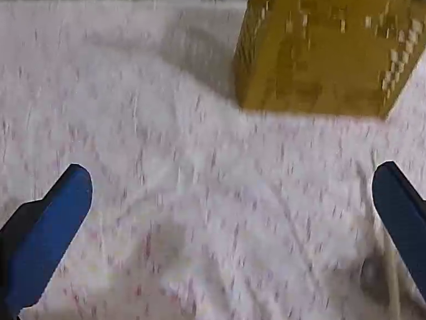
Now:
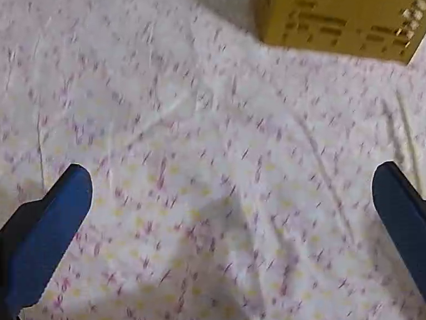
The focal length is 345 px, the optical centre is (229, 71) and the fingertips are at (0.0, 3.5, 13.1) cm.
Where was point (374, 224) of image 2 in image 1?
[341, 283]
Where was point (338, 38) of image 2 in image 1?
[315, 101]
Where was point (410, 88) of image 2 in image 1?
[386, 145]
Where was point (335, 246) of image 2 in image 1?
[305, 304]
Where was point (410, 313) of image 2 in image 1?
out of view
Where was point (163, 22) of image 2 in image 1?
[147, 92]
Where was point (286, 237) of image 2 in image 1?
[260, 299]
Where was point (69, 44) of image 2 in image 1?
[59, 116]
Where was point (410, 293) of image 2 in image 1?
out of view
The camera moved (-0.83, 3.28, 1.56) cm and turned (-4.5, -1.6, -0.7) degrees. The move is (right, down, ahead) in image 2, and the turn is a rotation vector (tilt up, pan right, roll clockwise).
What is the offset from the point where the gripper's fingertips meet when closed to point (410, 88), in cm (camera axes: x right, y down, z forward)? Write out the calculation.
In image 1: (386, 145)
Lens distortion: too large to triangulate
Depth ≈ 27.2 cm
Right of the camera ≈ 15.8 cm
Down from the camera ≈ 1.5 cm
From the fingertips = (right, down, depth) - fingertips = (15.8, 1.5, 27.2) - (0.0, 3.5, 13.1) = (15.8, -2.0, 14.1) cm
Between the fingers? no
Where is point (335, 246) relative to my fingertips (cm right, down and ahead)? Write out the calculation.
In image 1: (305, 304)
Lens distortion: large, but it has little effect on this depth
Corrected for the turn = (305, 304) rotated by (4.5, 1.6, 0.7) degrees = (309, 269)
Parallax in x = 309 - 335 = -26 px
Pixels from centre = 309 - 229 = 80 px
Depth = (focal length × move right - pixels from centre × move ahead) / parallax = (345 × (-0.83) - 80 × 1.56) / (-26) = (-286.35 - 124.8) / (-26) = -411.15 / (-26) = 15.8 cm
Right of the camera ≈ 5.6 cm
Down from the camera ≈ 9.2 cm
From the fingertips = (right, down, depth) - fingertips = (5.6, 9.2, 15.8) - (0.0, 3.5, 13.1) = (5.6, 5.7, 2.7) cm
Between the fingers? no
